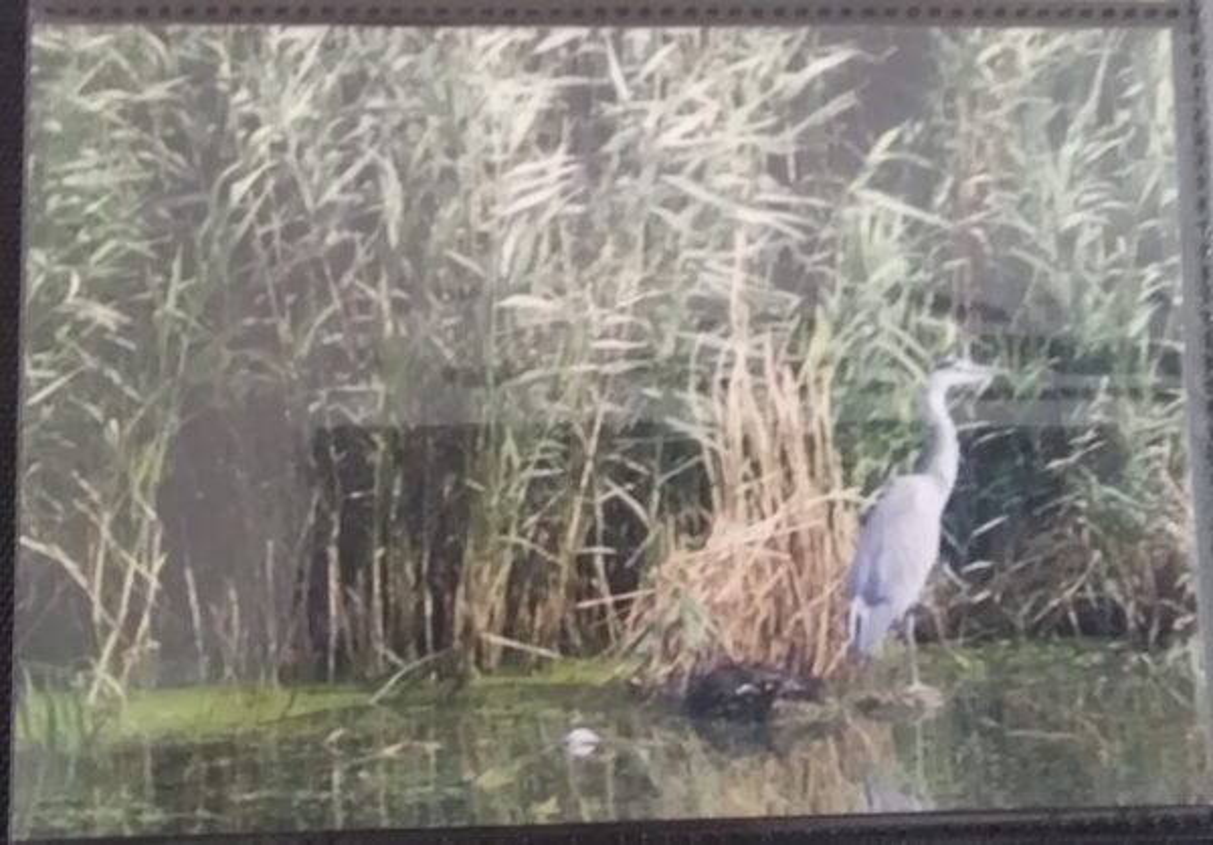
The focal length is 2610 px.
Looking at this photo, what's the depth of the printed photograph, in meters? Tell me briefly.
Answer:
About 0.332 m from the camera.
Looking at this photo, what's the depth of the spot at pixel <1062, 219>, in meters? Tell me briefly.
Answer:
About 0.340 m from the camera.
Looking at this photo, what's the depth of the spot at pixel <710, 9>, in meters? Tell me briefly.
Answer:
About 0.338 m from the camera.
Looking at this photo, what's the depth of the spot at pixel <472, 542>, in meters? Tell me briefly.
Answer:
About 0.329 m from the camera.
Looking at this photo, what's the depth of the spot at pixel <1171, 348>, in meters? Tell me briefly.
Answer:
About 0.339 m from the camera.
